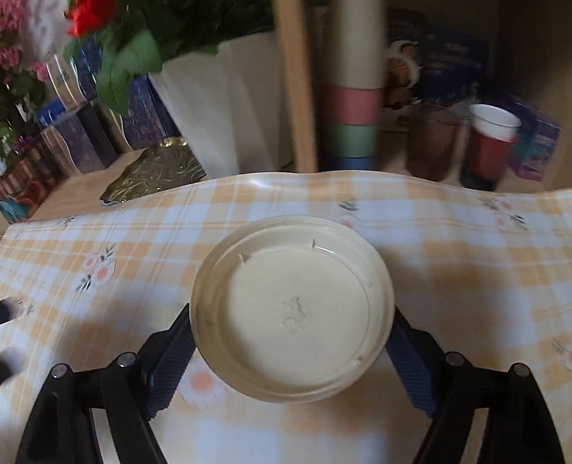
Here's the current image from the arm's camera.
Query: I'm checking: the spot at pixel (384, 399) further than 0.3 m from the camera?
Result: No.
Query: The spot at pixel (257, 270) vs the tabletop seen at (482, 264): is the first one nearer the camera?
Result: Yes.
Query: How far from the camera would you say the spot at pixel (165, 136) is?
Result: ~49.6 cm.
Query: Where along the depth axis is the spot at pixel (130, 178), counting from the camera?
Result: ~41.9 cm.
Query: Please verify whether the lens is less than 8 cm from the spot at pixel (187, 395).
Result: No.
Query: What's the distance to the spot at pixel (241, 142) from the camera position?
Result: ~28.0 cm.
